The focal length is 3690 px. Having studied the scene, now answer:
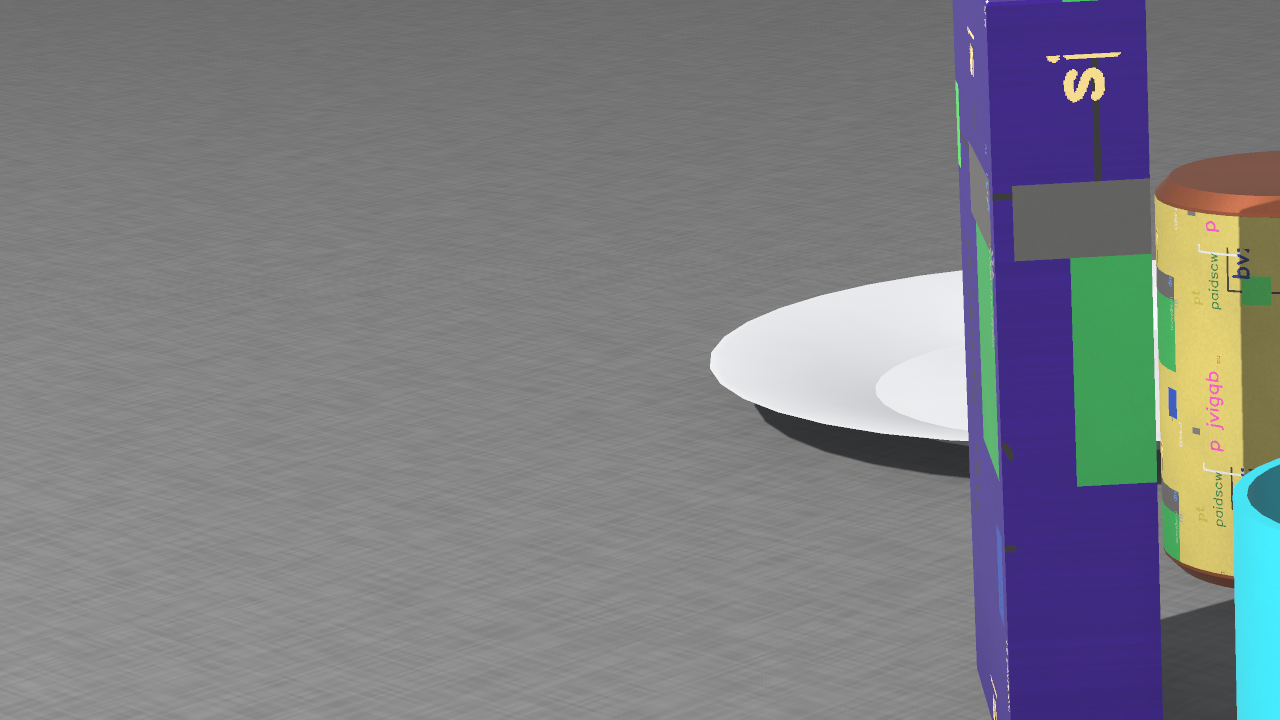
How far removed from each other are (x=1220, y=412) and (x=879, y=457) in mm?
188

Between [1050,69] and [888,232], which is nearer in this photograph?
[1050,69]

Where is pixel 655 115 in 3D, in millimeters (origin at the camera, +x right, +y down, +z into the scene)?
(8, -120, 1813)

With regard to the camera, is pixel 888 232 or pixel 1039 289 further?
pixel 888 232

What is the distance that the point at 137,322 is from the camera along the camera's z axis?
141.9 centimetres

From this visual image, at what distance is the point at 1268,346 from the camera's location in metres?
0.98

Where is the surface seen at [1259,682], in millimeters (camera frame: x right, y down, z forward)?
(131, 68, 779)

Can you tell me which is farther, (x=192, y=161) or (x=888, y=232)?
(x=192, y=161)

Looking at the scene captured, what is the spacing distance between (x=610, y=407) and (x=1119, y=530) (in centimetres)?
41.7

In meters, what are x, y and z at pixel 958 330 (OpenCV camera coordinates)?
(0.112, -0.010, 1.299)

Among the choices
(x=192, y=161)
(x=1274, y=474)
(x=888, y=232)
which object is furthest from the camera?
(x=192, y=161)

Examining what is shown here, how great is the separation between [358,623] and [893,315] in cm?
33.9

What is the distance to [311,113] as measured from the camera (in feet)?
6.16

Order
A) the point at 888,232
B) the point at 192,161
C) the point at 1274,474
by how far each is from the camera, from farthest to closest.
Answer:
the point at 192,161 → the point at 888,232 → the point at 1274,474

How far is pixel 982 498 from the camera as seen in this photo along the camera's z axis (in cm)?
90.5

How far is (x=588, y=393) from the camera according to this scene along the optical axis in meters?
1.27

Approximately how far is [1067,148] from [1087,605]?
0.11 m

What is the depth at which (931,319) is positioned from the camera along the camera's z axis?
1305 millimetres

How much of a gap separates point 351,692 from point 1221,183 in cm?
27.1

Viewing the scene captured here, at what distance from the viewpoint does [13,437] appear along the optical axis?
1.25m

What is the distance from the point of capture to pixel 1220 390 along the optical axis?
3.263 feet

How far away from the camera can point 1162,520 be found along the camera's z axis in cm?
103.6

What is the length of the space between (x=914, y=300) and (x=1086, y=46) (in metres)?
0.50
